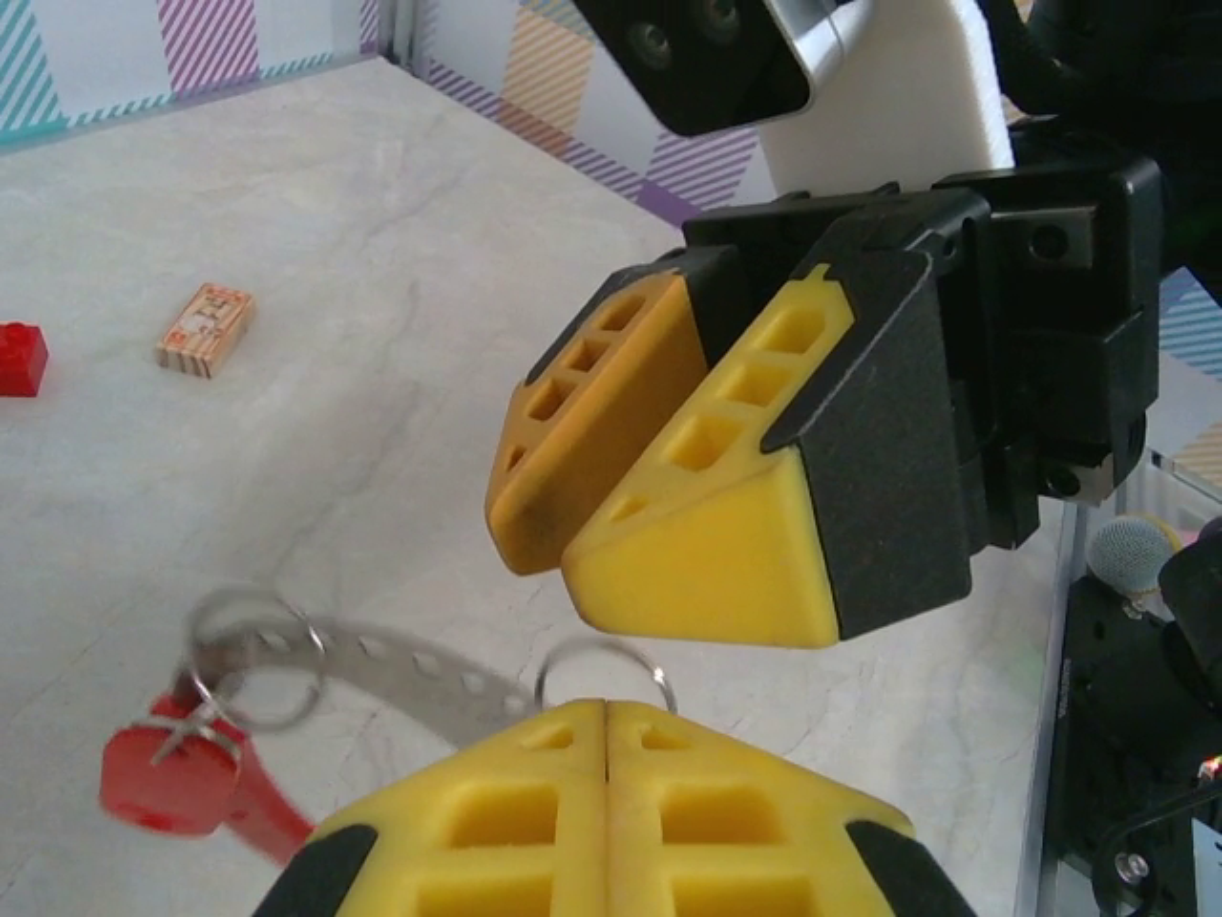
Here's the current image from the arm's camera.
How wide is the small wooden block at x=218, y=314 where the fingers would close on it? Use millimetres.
~33 millimetres

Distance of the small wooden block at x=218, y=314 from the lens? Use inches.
~16.3 inches

